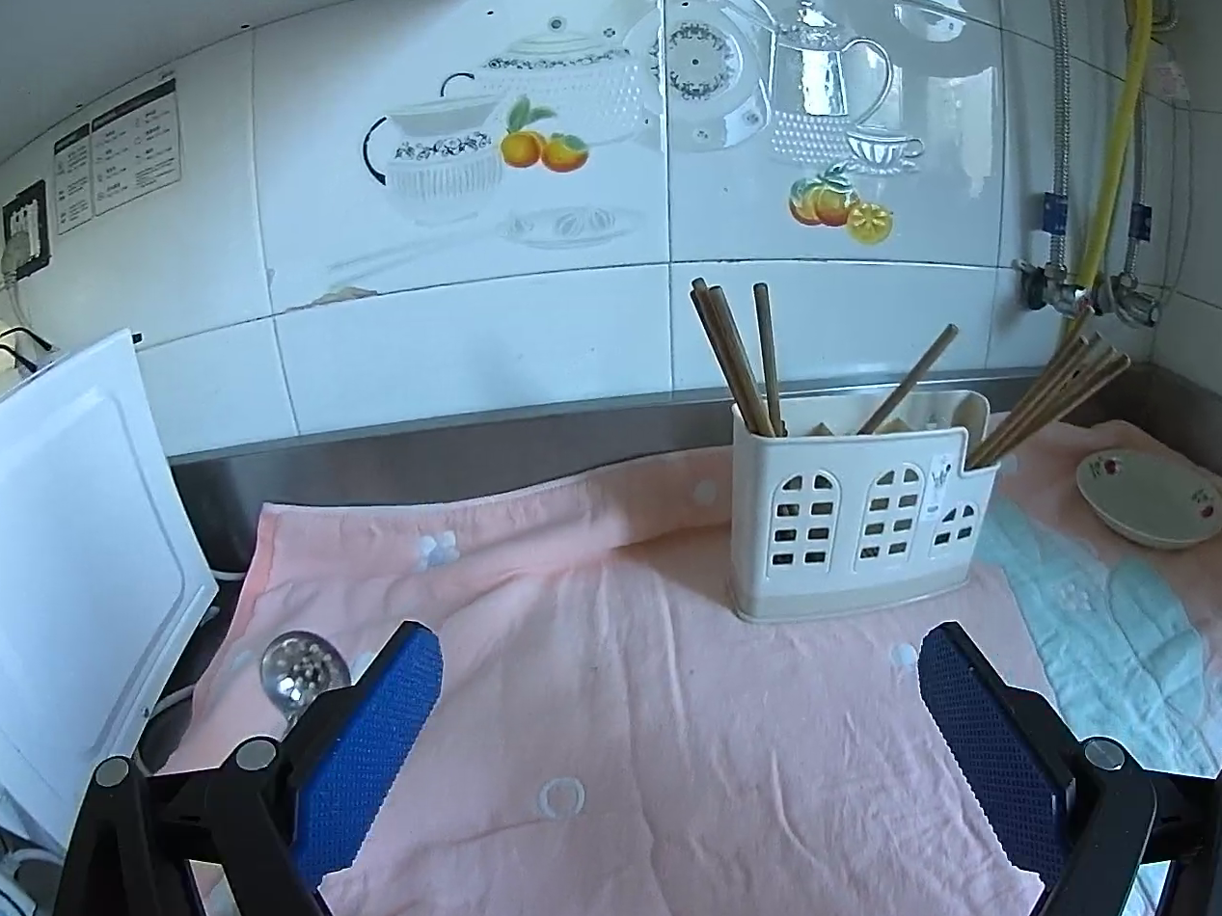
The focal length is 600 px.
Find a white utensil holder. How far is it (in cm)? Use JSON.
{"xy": [843, 521], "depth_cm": 37.0}
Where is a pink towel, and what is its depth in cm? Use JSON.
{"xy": [778, 861], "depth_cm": 23.9}
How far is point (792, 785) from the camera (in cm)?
28.1
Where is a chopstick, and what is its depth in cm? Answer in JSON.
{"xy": [875, 421], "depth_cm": 33.8}
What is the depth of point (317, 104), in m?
0.32
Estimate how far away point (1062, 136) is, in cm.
41.3
